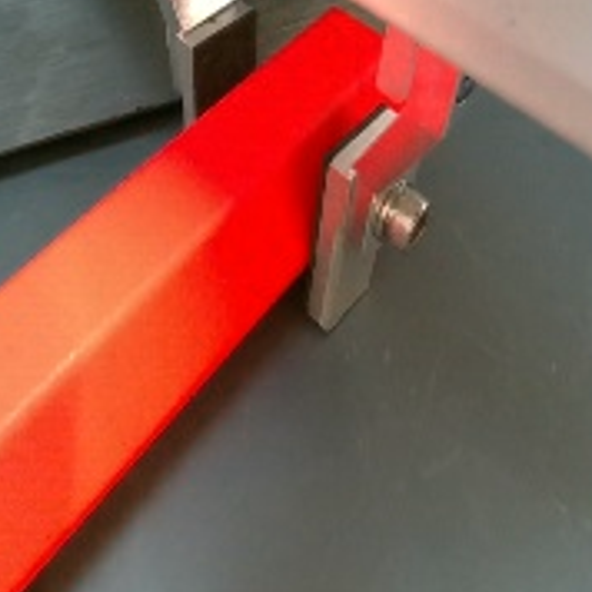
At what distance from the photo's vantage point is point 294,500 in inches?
4.62

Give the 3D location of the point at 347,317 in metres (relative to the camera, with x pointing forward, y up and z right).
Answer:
(0.143, -0.005, 0.014)

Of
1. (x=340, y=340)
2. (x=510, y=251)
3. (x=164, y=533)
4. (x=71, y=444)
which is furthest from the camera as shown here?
(x=510, y=251)

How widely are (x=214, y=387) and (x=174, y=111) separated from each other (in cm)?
8.5

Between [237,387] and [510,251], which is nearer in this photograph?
[237,387]

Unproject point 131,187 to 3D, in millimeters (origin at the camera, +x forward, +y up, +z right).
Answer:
(108, 17, -35)

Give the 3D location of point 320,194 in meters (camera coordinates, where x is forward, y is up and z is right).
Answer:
(0.129, 0.018, 0.006)

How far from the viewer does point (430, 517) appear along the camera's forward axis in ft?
0.388

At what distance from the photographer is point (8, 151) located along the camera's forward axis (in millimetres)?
155

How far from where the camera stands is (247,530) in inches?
4.44

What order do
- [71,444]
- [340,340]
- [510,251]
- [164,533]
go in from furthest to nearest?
[510,251] > [340,340] > [164,533] > [71,444]

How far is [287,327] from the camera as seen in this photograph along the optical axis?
14.0cm

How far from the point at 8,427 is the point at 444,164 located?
0.467 ft

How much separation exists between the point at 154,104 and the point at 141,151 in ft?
0.040

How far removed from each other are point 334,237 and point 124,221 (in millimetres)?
45

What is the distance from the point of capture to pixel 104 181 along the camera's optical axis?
162 millimetres

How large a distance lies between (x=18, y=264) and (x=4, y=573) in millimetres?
78

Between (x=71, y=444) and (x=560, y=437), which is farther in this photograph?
(x=560, y=437)

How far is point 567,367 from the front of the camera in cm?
14.1

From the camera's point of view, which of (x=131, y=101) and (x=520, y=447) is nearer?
(x=520, y=447)

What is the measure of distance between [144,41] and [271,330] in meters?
0.084

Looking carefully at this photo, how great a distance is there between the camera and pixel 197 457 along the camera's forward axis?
12.0 cm

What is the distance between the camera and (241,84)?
0.127 meters
